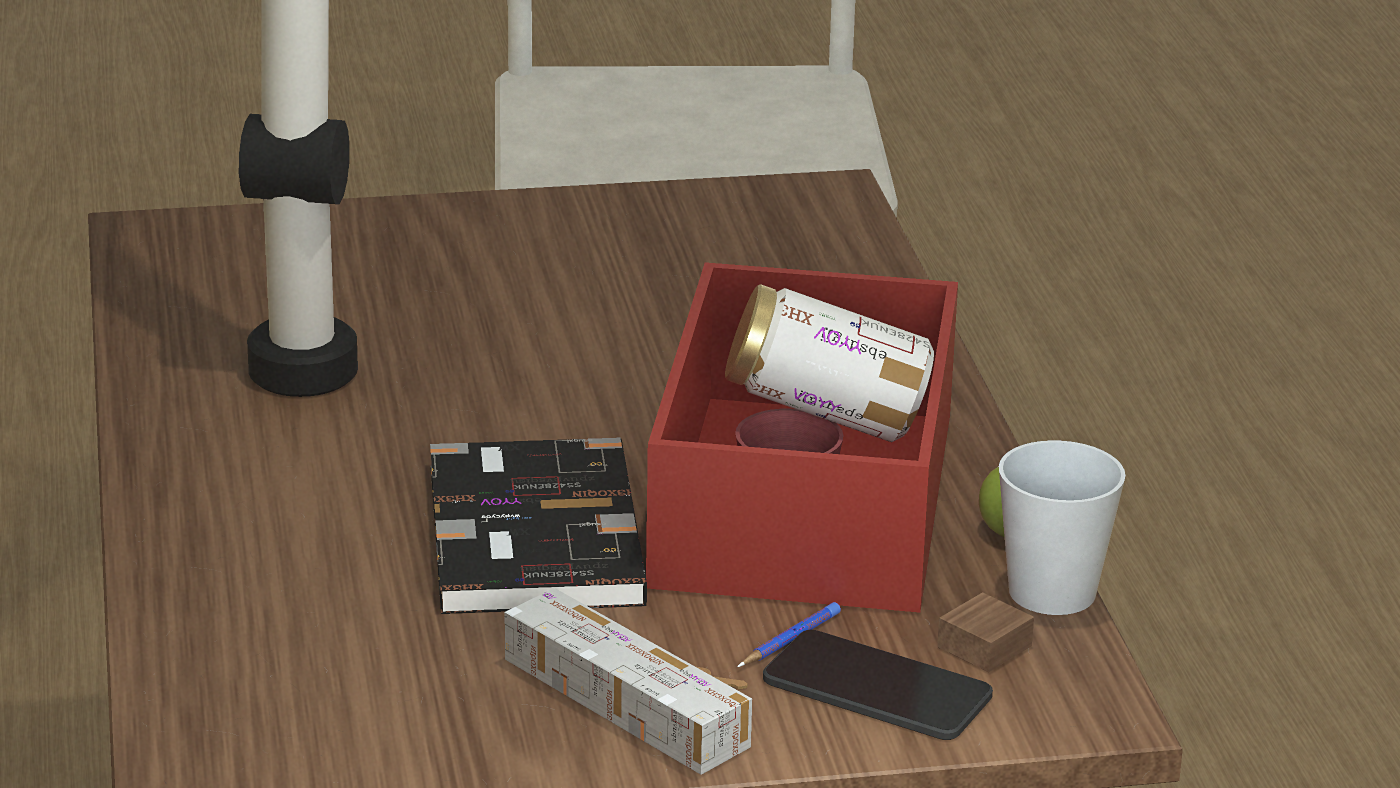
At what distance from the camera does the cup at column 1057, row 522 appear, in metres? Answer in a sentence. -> From the lens, the cup at column 1057, row 522 is about 2.37 m away.
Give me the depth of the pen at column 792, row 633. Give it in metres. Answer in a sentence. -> The pen at column 792, row 633 appears at a camera distance of 2.38 m.
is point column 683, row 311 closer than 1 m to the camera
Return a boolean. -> False
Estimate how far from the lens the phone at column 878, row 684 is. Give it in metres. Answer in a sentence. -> The distance between the lens and the phone at column 878, row 684 is 2.32 m.
